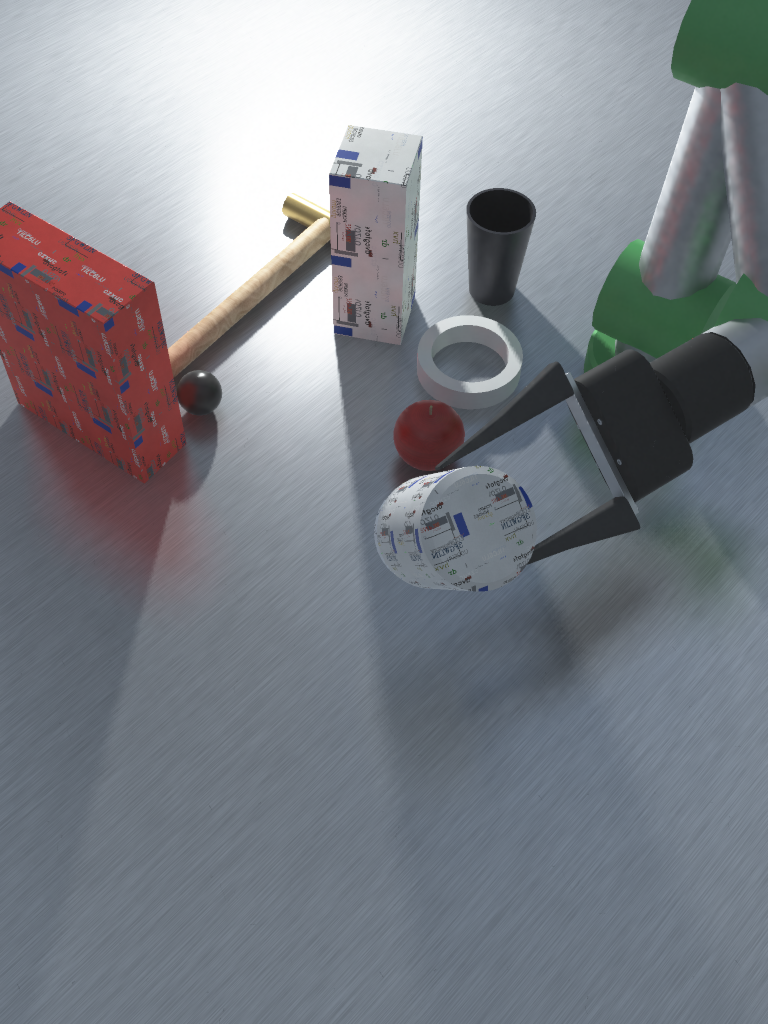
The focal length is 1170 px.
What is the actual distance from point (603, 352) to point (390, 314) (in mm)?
210

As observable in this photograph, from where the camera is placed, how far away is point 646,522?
1051 millimetres

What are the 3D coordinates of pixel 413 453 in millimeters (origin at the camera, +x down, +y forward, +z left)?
(-52, 1045, -26)

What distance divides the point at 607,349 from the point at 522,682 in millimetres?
357

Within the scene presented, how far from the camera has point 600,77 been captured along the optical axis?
1440 mm

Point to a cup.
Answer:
(497, 249)

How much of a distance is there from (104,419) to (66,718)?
263 millimetres

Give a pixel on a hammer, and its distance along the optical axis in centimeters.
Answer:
[257,282], 118.7 centimeters

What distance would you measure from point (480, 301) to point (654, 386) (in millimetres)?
358

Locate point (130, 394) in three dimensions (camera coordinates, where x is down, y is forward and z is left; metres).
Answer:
(-0.099, 0.978, 0.213)

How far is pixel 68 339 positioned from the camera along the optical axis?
957 millimetres

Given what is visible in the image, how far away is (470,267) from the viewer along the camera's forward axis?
3.879 feet

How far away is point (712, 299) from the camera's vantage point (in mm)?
1020

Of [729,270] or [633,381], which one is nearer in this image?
[633,381]

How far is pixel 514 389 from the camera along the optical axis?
1.139 m

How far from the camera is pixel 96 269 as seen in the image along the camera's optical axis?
93.5 centimetres

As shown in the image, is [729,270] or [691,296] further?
[729,270]

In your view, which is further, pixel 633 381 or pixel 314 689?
pixel 314 689

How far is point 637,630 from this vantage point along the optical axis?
986 mm
